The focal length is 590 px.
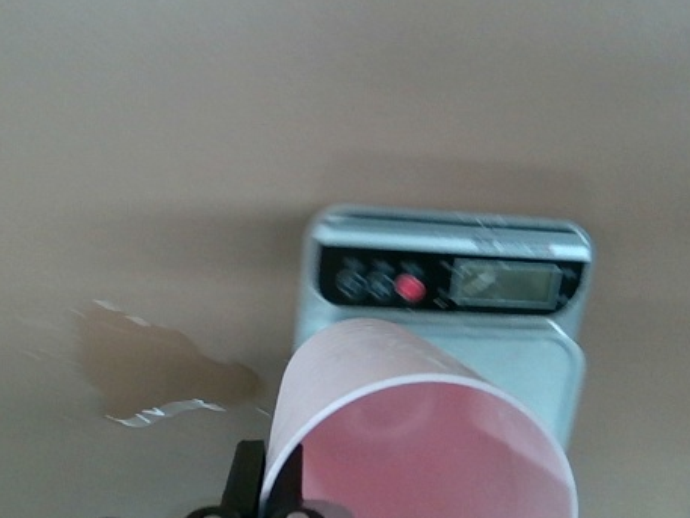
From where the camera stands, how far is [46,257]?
0.28 metres

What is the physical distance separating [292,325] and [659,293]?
211 mm

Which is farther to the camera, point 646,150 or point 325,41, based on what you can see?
point 646,150

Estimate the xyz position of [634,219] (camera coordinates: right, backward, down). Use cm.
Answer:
(15.8, -33.0, -2.2)

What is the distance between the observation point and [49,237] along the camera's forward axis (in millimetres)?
280

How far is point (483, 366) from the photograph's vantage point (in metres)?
0.32

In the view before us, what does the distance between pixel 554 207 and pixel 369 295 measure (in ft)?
0.37

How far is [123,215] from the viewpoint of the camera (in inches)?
11.14

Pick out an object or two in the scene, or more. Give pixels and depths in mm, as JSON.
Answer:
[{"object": "scale", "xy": [452, 284], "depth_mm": 301}, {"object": "pink cup", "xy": [422, 477], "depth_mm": 210}]

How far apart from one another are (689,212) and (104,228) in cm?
31.3

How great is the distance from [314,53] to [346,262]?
10.0 centimetres

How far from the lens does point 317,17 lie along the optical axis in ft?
0.89

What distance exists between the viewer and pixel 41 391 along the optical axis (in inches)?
11.96

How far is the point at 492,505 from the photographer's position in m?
0.18

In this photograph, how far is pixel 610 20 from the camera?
0.964ft

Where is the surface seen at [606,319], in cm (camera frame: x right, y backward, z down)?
(15.0, -34.6, 3.5)

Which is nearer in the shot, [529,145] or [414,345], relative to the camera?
[414,345]

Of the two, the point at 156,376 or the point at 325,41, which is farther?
the point at 156,376
